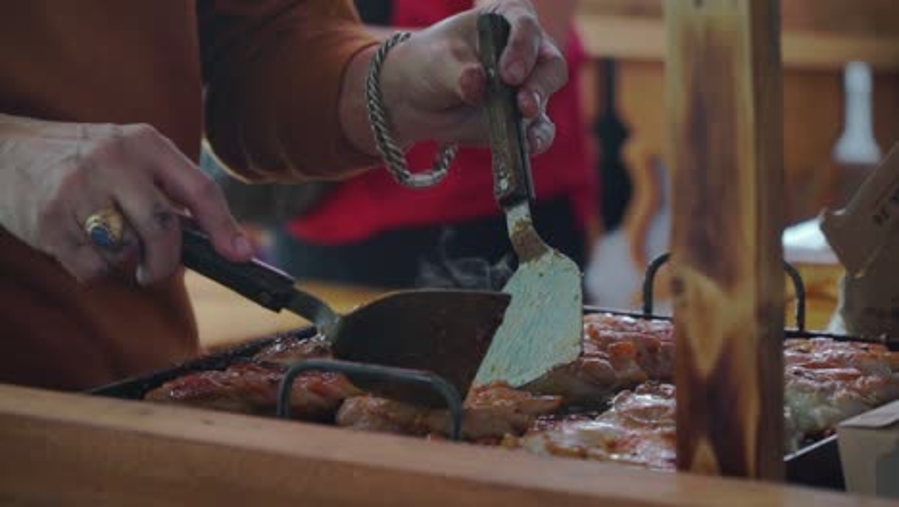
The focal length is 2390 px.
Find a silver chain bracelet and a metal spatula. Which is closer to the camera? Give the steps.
Silver chain bracelet: at (385, 127), depth ≈ 158.0 cm
Metal spatula: at (540, 267), depth ≈ 137.4 cm
Comparison: 137.4 < 158.0
Closer to the camera: metal spatula
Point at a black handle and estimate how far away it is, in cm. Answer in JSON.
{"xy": [504, 118], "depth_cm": 144.0}
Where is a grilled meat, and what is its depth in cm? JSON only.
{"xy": [477, 417], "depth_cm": 130.5}
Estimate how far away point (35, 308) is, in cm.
152.5
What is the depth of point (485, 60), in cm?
146.9
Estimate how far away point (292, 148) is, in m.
1.733
